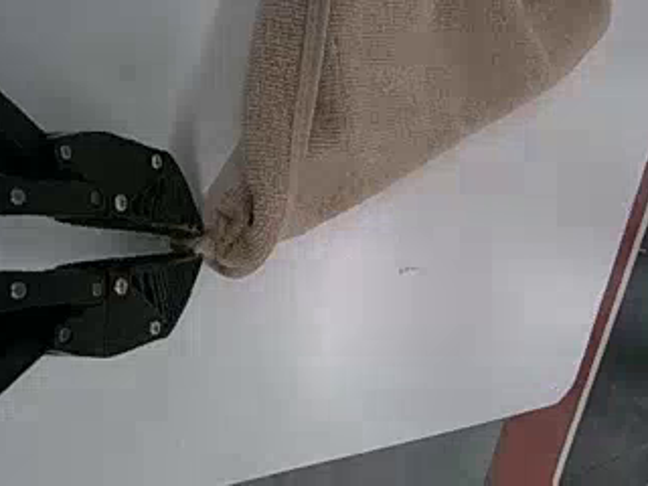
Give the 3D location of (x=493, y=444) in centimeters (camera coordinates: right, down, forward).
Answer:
(80.2, 95.6, 204.1)

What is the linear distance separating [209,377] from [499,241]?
237mm

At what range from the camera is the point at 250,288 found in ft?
0.772

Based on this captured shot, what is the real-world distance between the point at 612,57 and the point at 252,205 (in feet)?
1.188

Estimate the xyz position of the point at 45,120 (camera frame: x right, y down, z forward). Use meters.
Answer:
(-0.106, -0.047, 0.171)

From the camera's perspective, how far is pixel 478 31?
25.1 centimetres

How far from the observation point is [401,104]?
238mm

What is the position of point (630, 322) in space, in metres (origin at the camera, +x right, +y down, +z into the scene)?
(2.011, 0.525, 2.769)

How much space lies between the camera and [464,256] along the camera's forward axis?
32.3cm

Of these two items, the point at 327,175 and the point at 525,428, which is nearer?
the point at 327,175

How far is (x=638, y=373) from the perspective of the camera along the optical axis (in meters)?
3.112

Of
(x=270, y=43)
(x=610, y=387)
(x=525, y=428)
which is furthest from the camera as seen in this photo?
(x=610, y=387)

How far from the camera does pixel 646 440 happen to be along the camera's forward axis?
11.862ft

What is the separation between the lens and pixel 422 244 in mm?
295

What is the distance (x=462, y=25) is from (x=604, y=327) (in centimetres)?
286.8

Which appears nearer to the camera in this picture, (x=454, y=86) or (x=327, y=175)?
(x=327, y=175)

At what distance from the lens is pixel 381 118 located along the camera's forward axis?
23.2 centimetres

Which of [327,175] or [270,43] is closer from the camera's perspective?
[270,43]

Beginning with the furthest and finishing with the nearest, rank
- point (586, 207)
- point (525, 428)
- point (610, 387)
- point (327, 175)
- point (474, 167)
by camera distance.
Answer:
point (610, 387) → point (525, 428) → point (586, 207) → point (474, 167) → point (327, 175)

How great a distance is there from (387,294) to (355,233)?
0.175 feet

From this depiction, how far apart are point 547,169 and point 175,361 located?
31.8 cm

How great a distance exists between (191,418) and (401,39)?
0.229m

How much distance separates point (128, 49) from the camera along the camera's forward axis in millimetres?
180
